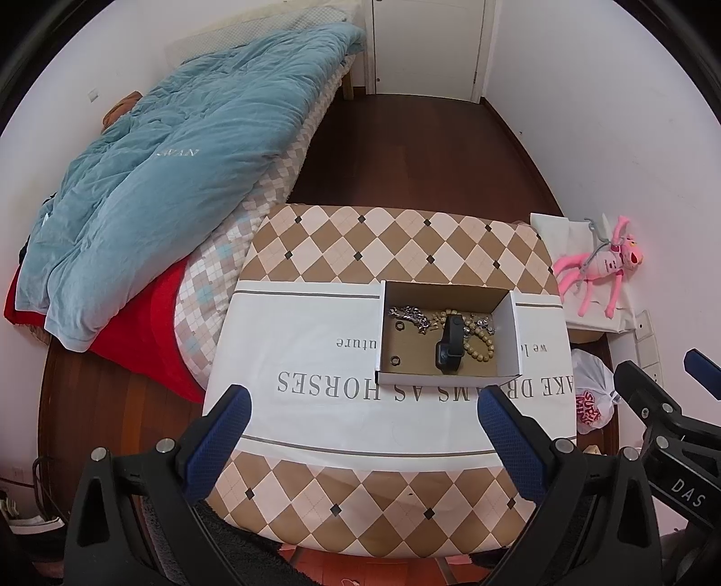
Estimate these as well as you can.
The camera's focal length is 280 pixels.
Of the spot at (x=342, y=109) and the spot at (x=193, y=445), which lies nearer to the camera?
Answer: the spot at (x=193, y=445)
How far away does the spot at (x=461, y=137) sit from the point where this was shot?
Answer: 1.400 m
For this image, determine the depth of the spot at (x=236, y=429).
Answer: 0.091 m
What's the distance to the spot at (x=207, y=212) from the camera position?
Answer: 0.408 m
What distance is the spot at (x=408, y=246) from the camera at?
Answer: 0.461 m
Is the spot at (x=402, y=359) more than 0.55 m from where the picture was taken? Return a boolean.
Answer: false
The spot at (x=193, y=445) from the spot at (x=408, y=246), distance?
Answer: 0.440 m
